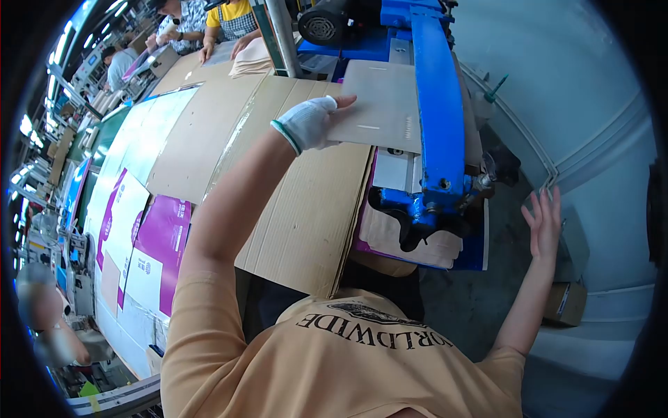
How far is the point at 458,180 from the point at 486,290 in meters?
1.528

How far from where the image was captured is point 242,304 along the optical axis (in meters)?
0.591

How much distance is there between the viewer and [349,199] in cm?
44.8

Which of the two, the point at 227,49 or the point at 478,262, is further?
the point at 227,49

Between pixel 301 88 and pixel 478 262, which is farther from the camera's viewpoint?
pixel 301 88

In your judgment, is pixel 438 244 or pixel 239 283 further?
pixel 239 283

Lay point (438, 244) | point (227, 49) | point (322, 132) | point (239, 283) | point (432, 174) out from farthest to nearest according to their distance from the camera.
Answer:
point (227, 49) → point (239, 283) → point (438, 244) → point (322, 132) → point (432, 174)

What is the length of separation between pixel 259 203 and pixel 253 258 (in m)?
0.213

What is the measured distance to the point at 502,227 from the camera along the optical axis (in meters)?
1.267

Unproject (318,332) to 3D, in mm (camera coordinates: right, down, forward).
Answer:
(-18, 117, 186)

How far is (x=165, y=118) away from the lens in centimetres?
60.9

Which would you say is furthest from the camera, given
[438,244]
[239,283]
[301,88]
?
[239,283]

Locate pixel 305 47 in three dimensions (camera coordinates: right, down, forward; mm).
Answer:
(-100, -525, 529)

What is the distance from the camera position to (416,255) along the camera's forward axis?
417 millimetres

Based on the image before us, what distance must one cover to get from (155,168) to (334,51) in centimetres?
71.6

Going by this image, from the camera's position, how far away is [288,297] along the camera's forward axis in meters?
0.475

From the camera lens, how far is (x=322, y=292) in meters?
0.402

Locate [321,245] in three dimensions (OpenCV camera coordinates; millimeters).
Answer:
(-32, 66, 428)

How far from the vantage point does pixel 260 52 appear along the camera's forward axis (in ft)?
1.909

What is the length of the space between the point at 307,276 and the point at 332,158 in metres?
0.262

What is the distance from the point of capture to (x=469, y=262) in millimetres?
451

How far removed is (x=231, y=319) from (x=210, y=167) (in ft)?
1.546

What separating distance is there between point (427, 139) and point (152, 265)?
723 millimetres
